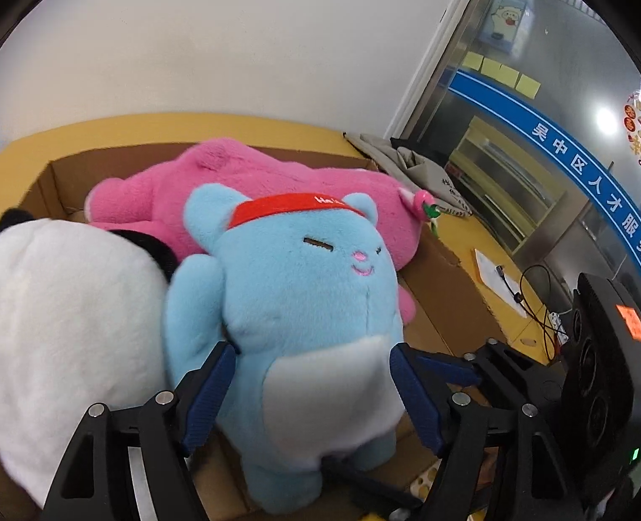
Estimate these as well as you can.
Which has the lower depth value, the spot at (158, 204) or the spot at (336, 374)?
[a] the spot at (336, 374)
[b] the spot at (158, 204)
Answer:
a
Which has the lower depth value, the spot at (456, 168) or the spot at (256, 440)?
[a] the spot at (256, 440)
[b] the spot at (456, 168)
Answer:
a
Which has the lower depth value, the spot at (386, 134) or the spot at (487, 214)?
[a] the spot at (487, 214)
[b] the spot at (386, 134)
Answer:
a
